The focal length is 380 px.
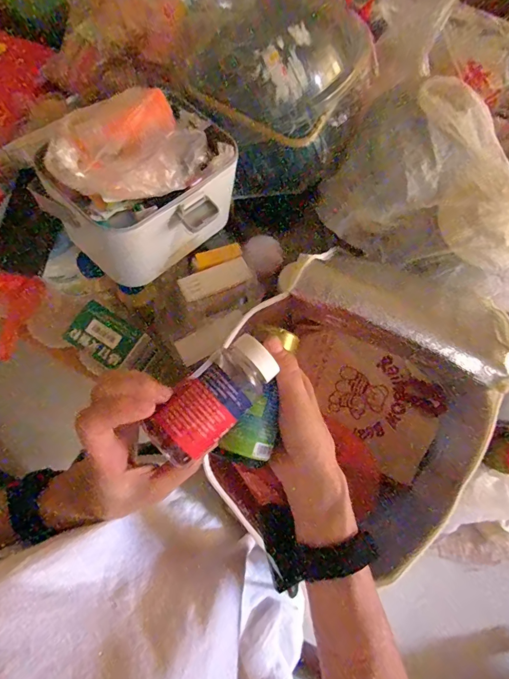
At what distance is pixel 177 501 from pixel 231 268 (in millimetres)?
315

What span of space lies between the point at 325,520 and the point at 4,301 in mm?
635

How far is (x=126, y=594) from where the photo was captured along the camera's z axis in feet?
0.866

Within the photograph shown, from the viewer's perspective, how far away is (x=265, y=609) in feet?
1.292

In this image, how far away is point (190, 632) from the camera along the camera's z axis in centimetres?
24.6

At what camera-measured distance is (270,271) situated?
56.8 centimetres

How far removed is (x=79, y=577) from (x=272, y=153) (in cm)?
51.1

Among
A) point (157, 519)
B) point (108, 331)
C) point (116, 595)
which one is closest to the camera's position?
point (116, 595)

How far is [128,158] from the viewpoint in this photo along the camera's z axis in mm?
397

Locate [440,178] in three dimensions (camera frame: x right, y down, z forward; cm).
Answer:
(23.8, -20.6, 48.6)

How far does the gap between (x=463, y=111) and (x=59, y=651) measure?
641 mm

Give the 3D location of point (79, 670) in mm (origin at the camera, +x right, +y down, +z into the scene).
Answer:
(-90, 171, 196)

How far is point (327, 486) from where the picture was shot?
30.2cm

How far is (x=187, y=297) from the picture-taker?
1.731 feet

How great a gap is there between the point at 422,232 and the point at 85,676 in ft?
1.751

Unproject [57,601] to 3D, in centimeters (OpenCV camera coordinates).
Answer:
(-11.9, 15.8, 22.9)

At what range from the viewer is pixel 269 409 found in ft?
1.010

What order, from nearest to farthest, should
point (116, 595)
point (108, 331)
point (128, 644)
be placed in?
point (128, 644) → point (116, 595) → point (108, 331)

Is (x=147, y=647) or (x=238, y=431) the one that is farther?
(x=238, y=431)

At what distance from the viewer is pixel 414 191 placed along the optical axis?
49.2cm

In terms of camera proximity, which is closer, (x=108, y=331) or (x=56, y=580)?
(x=56, y=580)

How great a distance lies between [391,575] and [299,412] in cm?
24.3

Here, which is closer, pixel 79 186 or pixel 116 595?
pixel 116 595
